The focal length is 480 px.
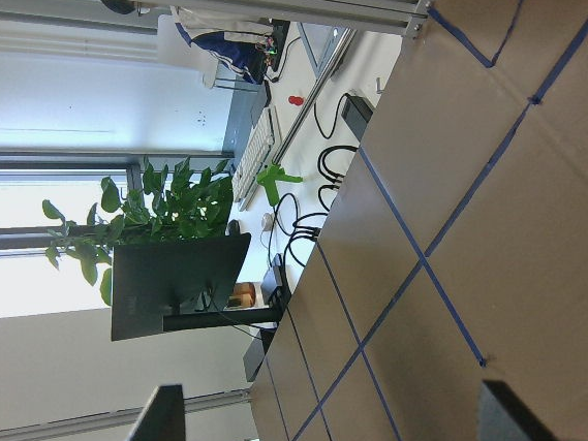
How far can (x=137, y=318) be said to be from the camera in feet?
4.193

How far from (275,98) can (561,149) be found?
97.3 centimetres

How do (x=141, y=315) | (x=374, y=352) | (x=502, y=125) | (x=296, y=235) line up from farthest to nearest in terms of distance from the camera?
(x=141, y=315)
(x=296, y=235)
(x=374, y=352)
(x=502, y=125)

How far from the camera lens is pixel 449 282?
605 mm

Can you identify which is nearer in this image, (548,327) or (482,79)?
(548,327)

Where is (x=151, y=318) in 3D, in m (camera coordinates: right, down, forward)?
(-0.385, 0.265, 1.296)

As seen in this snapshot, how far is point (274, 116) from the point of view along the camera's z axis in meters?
1.328

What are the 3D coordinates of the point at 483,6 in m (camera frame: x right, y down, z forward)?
(0.210, -0.238, 0.534)

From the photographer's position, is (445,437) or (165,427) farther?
(445,437)

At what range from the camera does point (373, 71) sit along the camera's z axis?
2.884 ft

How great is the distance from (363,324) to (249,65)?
3.888ft

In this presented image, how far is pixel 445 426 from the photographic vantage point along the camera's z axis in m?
0.624

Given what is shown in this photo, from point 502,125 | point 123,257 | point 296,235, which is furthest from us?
point 296,235

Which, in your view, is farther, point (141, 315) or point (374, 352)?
point (141, 315)

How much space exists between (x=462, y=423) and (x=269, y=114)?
96.8cm

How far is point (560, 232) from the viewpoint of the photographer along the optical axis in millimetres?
457

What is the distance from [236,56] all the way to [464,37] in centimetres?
124.8

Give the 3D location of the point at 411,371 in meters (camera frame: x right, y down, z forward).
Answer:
(0.168, 0.216, 0.688)

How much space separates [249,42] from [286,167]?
60.0 centimetres

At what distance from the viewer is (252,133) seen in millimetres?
1482

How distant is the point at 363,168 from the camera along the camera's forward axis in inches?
30.95

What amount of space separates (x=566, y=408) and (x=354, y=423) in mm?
456

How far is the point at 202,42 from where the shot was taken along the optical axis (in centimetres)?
165.7
